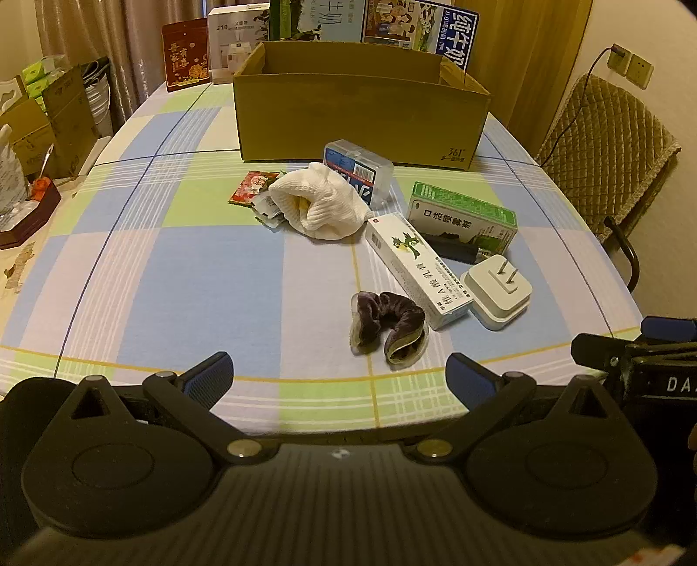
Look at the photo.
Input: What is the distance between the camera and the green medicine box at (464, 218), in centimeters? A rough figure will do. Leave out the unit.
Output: 31
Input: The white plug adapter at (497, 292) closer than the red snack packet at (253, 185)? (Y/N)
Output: Y
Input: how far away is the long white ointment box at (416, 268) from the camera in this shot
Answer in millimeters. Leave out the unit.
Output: 290
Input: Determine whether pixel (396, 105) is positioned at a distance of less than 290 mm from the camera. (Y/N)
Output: N
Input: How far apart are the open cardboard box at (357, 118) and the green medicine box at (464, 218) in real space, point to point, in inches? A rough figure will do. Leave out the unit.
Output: 8
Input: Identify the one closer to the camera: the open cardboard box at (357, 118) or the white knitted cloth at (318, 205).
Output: white knitted cloth
